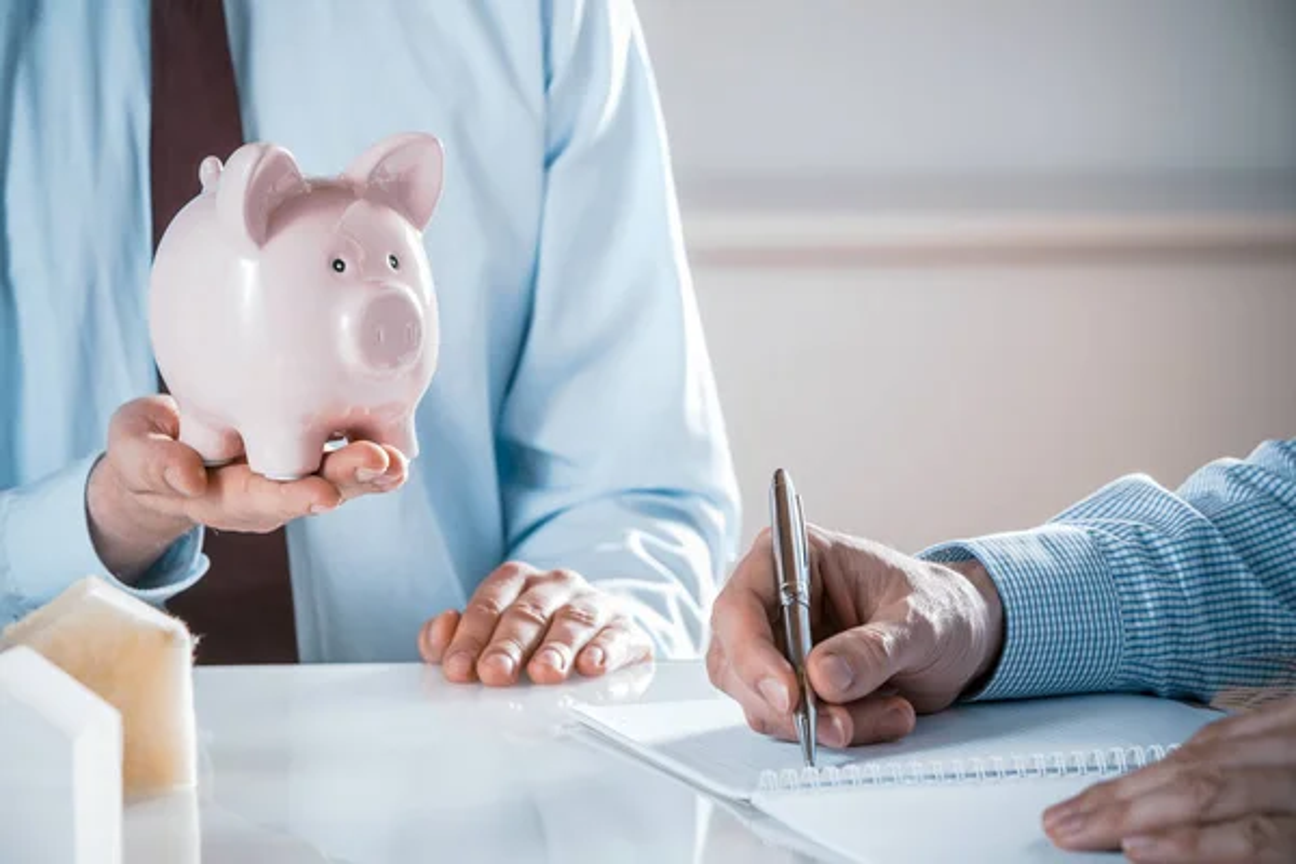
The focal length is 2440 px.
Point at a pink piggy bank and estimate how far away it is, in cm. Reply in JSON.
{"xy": [301, 303], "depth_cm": 107.9}
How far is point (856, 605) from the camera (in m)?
1.173
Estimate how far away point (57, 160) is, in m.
1.557
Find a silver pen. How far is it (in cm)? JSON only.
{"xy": [793, 597], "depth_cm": 110.5}
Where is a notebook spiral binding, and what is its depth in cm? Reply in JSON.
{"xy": [966, 767], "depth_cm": 101.1}
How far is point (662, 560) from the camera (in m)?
1.548
